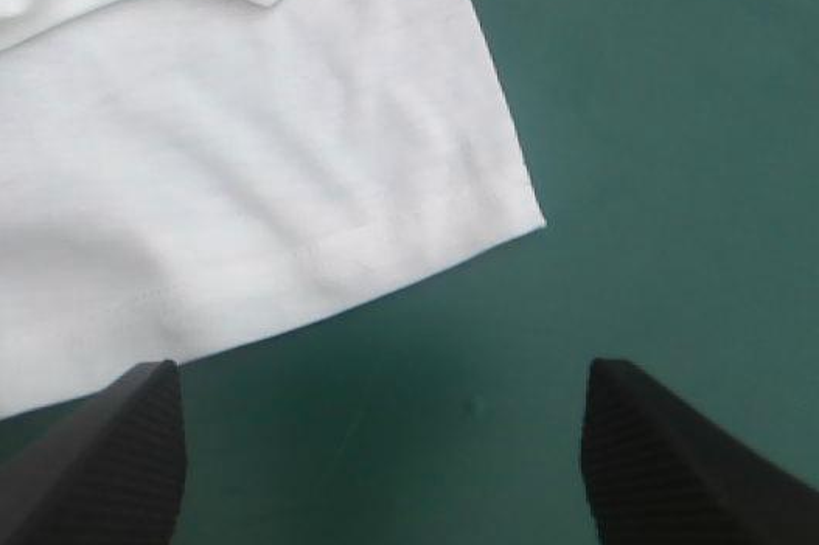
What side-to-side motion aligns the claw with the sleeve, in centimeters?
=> 4.9 centimetres to the left
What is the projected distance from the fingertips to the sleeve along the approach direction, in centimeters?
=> 12.4 centimetres
